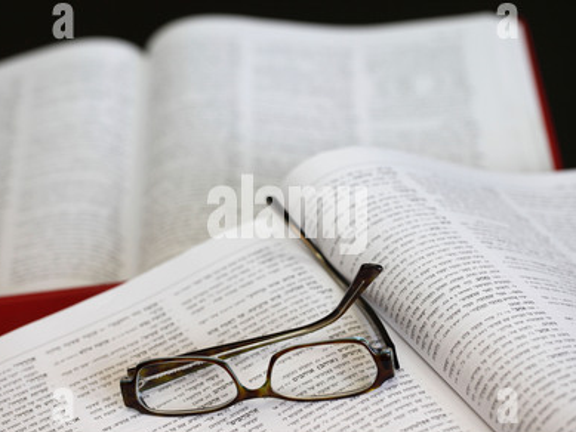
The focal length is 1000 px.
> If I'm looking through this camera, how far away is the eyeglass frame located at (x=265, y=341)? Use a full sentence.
Measured from the camera, the eyeglass frame located at (x=265, y=341) is 48 cm away.
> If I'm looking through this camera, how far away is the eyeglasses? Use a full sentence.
Measured from the camera, the eyeglasses is 48 cm away.
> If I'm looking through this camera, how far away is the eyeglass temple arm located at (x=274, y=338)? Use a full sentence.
Measured from the camera, the eyeglass temple arm located at (x=274, y=338) is 48 cm away.
